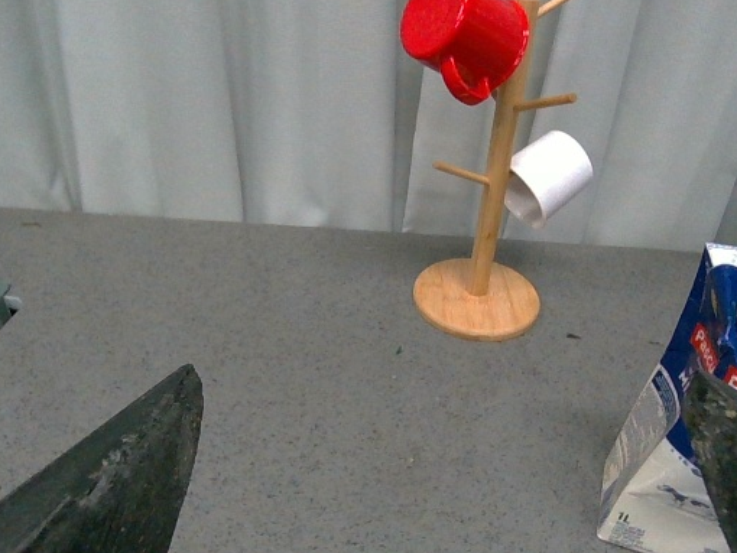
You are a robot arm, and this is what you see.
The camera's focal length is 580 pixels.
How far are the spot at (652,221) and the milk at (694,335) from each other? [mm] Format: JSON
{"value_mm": 412}
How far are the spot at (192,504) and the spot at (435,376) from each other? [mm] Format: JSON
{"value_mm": 222}
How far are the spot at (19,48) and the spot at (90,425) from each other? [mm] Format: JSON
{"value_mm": 443}
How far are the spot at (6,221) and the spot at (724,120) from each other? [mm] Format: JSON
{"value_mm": 838}
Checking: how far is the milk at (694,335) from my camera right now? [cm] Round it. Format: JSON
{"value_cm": 33}
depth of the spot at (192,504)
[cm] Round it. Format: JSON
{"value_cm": 39}
